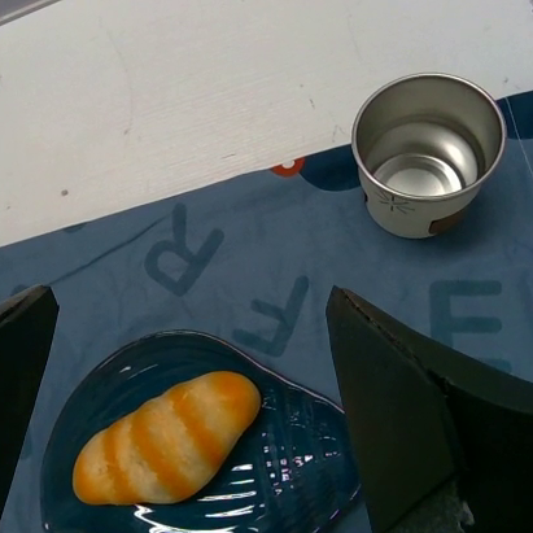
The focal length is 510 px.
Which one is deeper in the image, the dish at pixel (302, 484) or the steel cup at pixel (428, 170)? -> the steel cup
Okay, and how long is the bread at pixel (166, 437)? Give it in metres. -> 0.131 metres
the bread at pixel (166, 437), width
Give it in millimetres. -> 60 millimetres
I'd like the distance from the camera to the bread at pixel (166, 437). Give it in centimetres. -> 29.8 centimetres
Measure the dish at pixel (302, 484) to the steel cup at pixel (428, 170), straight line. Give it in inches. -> 8.5 inches
